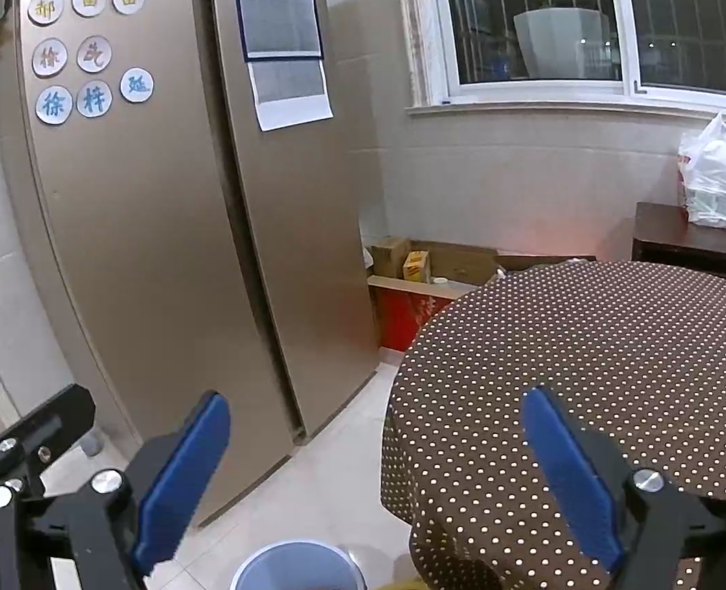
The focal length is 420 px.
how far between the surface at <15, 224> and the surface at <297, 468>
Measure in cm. 122.5 cm.
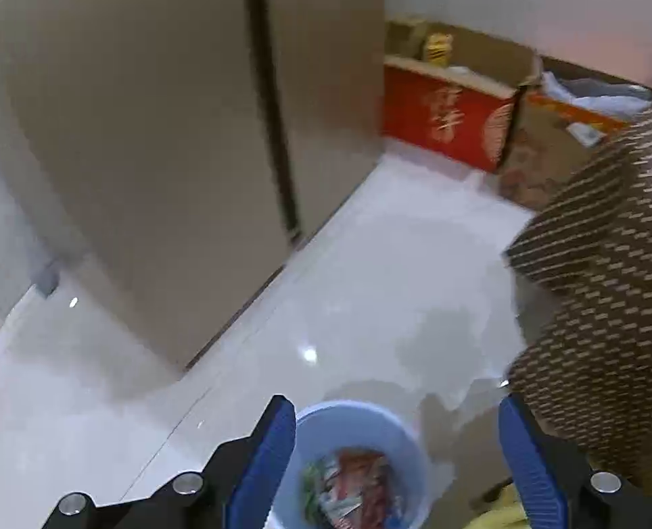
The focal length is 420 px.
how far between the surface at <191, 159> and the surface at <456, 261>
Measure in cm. 71.4 cm.
